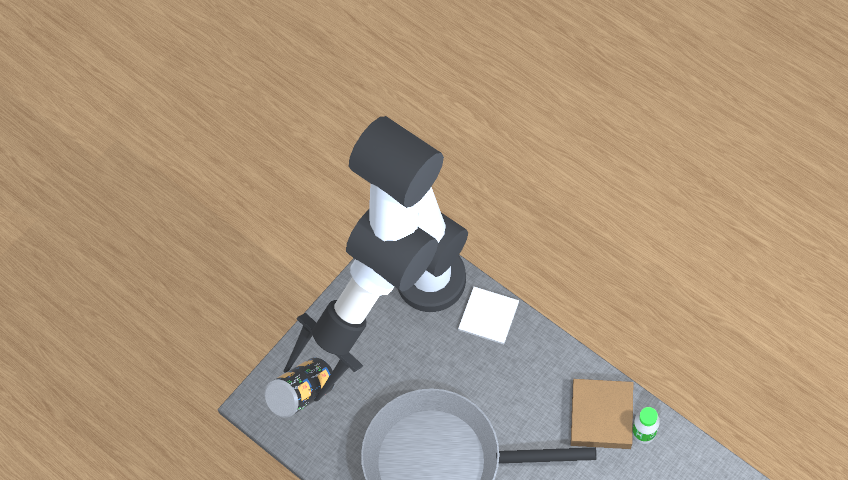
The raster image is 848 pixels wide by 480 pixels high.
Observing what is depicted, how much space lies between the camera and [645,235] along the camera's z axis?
12.514ft

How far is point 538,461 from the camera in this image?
104.63 inches

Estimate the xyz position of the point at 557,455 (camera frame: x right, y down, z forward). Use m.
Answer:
(0.229, 0.370, 2.645)

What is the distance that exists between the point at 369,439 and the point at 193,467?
103.6 cm

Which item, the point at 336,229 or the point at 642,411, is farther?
the point at 336,229

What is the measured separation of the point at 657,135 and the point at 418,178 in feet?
5.75

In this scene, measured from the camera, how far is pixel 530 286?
3771 millimetres

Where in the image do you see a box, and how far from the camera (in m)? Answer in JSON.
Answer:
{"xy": [602, 414], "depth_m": 2.704}

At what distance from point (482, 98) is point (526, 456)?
152.9 centimetres

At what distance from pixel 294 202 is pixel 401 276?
5.150 ft

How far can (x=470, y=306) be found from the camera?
9.271 ft

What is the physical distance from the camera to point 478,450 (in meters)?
2.72

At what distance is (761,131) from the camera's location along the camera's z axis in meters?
3.92

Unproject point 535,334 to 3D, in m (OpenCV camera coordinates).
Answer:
(0.203, 0.172, 2.806)

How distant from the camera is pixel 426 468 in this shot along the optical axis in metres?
2.71

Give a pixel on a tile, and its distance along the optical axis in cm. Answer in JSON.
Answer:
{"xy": [488, 315], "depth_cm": 281.7}

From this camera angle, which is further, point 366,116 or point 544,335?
point 366,116

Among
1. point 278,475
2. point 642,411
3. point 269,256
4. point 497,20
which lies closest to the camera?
point 642,411

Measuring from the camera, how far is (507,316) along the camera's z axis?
281.4 centimetres
